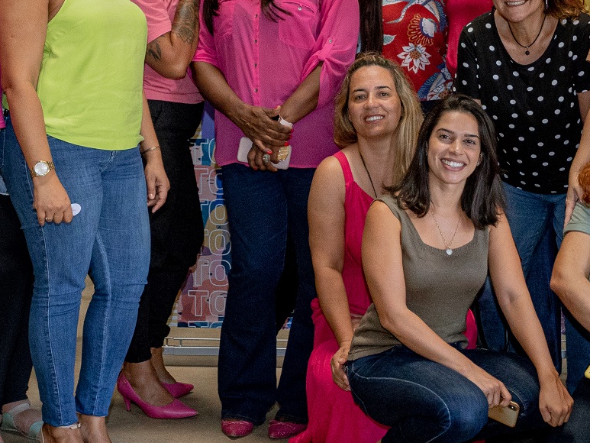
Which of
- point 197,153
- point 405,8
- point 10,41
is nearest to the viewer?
point 10,41

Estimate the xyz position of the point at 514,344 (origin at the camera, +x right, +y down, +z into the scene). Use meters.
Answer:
(0.58, 0.32, 3.38)

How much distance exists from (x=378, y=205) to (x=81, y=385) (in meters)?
0.87

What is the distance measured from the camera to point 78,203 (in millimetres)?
2964

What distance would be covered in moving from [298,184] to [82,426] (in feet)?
2.83

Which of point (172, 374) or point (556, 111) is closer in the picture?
point (556, 111)

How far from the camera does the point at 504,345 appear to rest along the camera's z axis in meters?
3.32

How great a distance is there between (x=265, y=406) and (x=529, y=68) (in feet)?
3.98

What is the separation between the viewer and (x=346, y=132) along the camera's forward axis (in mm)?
3270

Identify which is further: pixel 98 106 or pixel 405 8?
pixel 405 8

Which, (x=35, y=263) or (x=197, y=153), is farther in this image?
(x=197, y=153)

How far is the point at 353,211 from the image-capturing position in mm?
3206

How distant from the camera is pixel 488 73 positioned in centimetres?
329

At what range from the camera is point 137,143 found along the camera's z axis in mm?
3110

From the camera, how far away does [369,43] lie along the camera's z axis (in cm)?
376

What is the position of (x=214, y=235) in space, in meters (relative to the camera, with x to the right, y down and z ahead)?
(-0.28, 0.05, 4.37)

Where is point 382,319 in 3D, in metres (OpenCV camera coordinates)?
(0.21, 0.23, 3.05)

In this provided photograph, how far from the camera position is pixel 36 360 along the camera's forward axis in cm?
309

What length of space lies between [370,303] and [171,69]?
33.3 inches

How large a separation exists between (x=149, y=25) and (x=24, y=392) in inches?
43.5

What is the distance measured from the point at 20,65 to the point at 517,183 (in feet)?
4.37

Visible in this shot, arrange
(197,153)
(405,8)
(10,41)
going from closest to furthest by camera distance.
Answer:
(10,41), (405,8), (197,153)

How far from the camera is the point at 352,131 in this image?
3.26m
